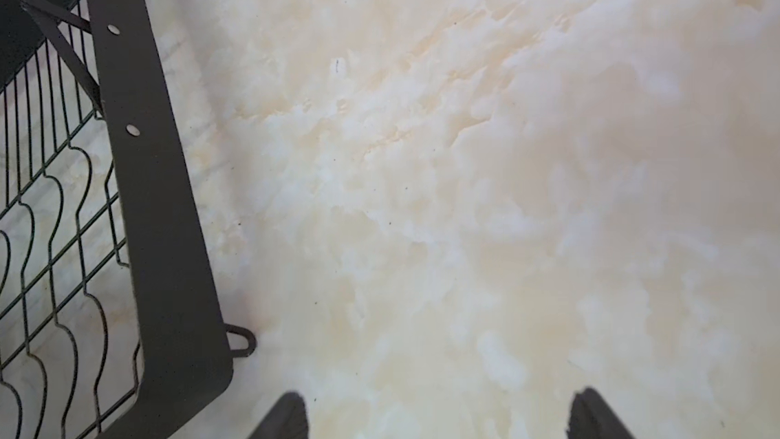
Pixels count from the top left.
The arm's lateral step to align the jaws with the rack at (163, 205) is 15.7cm to the left.
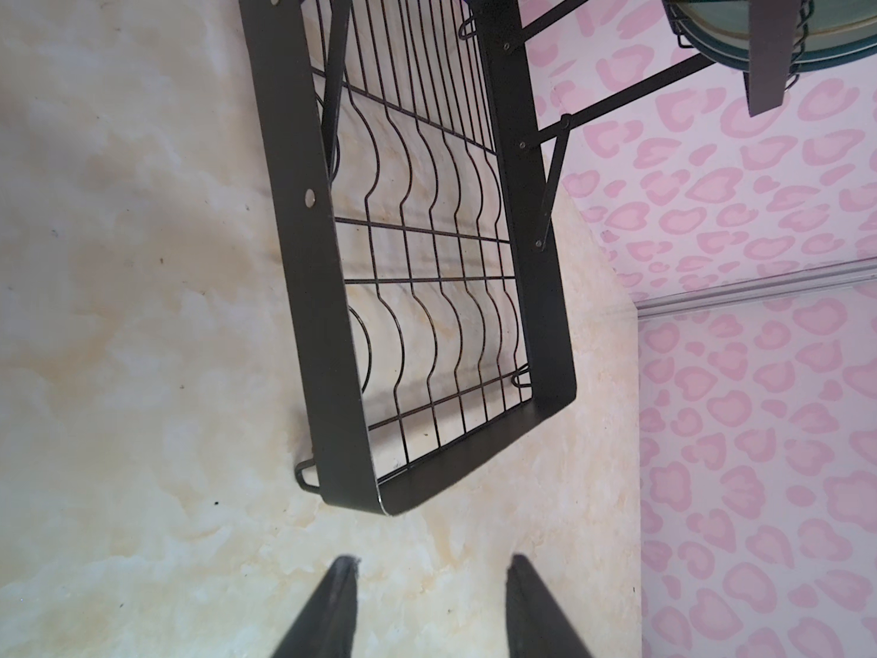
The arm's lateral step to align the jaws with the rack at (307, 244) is 6.3cm to the left.
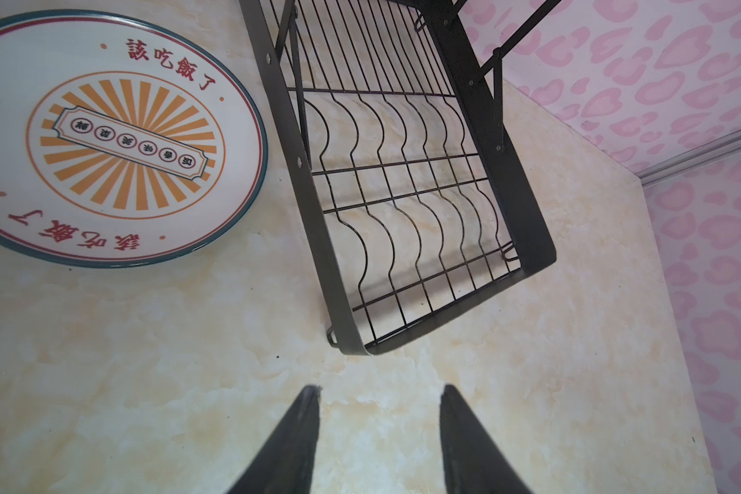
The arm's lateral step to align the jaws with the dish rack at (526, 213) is 19.2cm to the right.
